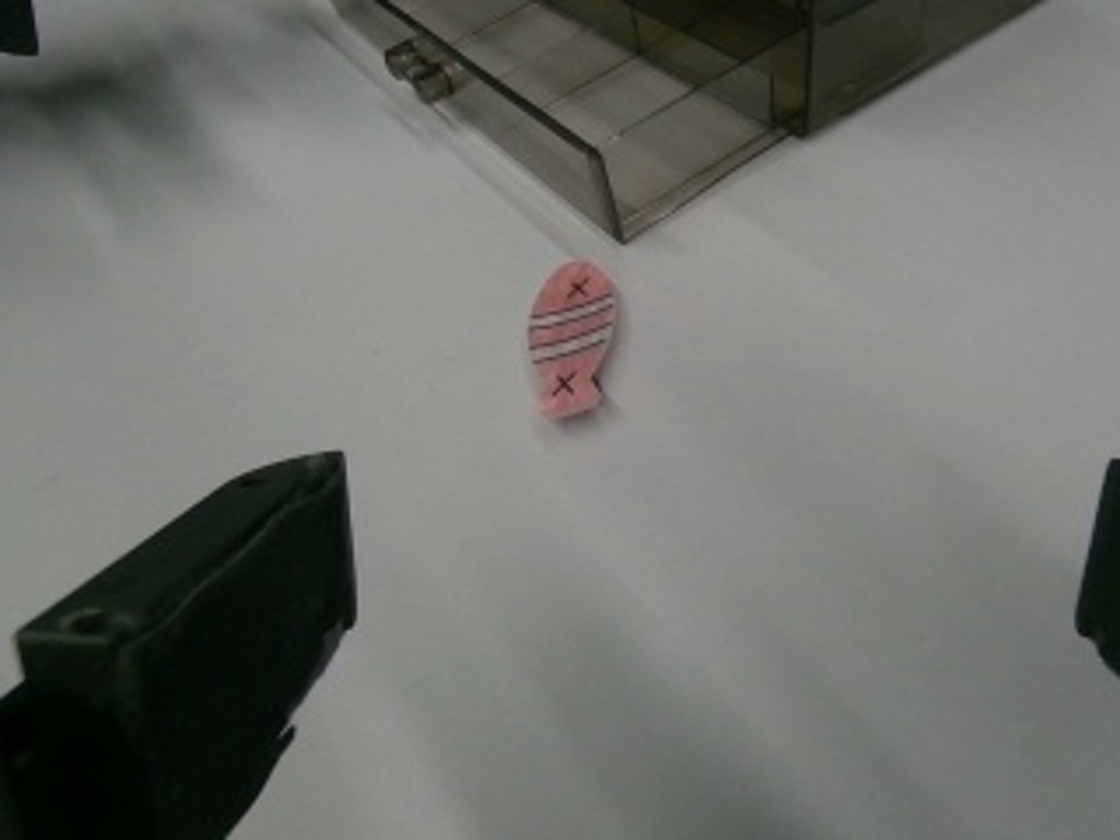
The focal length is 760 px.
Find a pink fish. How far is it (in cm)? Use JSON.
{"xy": [572, 323], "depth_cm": 19.8}
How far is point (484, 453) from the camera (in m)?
0.183
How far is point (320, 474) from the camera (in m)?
0.079
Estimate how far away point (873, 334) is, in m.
0.187
